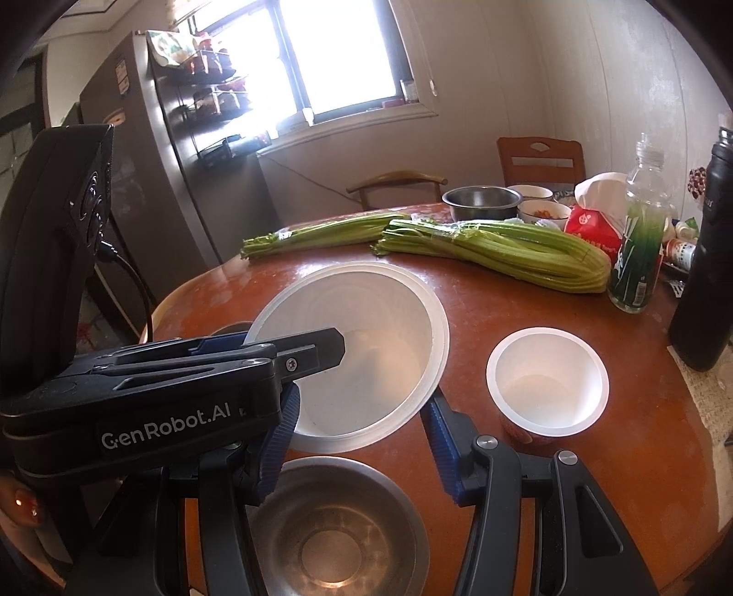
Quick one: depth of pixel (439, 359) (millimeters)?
Roughly 113 mm.

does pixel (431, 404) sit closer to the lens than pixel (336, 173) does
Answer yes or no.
Yes.

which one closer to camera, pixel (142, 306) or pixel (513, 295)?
Pixel (513, 295).

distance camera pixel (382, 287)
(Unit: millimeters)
Roughly 158 mm.

